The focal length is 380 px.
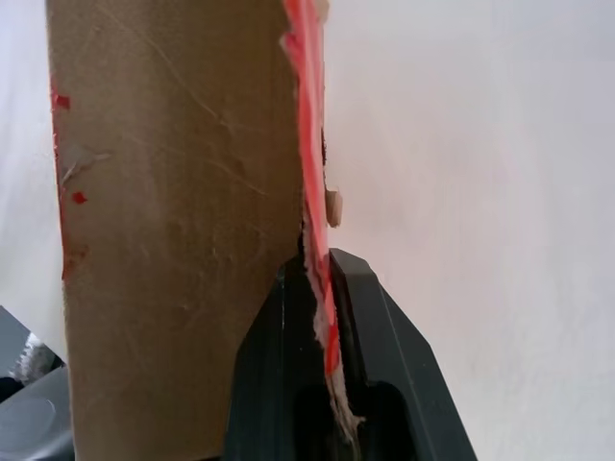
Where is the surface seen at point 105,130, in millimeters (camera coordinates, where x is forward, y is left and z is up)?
(96, 50, 25)

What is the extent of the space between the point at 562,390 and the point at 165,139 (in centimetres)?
17.2

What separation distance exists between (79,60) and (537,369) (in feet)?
0.628

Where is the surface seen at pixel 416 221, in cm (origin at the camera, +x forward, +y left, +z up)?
(17.7, -5.3, 0.4)

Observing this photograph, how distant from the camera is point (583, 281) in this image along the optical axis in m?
0.153

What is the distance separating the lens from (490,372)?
15.8cm

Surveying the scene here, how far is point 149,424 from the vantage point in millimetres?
93

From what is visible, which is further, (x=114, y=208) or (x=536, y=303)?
(x=536, y=303)

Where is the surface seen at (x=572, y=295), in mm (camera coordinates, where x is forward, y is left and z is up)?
(154, -110, -27)

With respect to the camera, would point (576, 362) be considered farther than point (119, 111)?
Yes

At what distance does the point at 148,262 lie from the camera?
95 millimetres

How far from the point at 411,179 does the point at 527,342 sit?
85 mm

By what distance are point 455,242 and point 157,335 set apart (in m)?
0.131

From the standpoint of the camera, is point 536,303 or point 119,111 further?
point 536,303

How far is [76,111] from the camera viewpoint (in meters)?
0.096

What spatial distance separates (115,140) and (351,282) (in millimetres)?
69

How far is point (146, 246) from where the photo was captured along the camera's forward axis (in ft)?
0.311

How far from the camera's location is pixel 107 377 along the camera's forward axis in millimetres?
94

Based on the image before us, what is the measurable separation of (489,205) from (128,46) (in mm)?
151

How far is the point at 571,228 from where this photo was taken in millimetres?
158

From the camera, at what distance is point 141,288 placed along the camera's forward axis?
0.095 m
